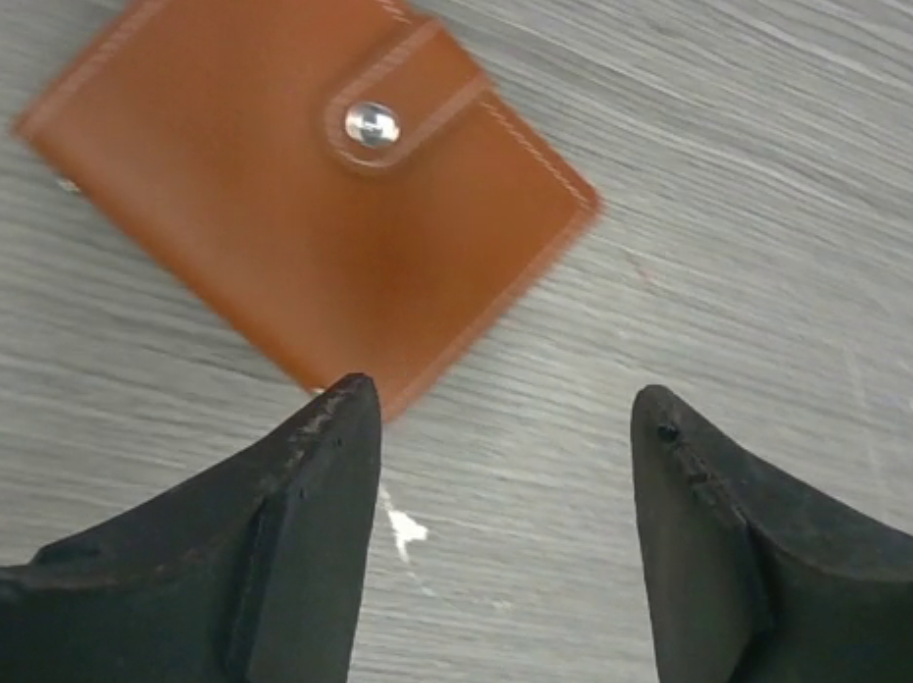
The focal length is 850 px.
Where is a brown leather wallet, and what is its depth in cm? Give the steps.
Pixel: (275, 122)
Edge pixels: (192, 290), (440, 24)
Apparent size = √((440 - 192)² + (290 - 24)²) = 364 px
Physical size ≈ 8.0 cm
Distance from the camera = focal length × physical size / apparent size = 850 × 8.0 / 364 = 18.7 cm
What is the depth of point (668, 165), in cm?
23.1
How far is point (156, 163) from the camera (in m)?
0.18
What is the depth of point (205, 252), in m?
0.18
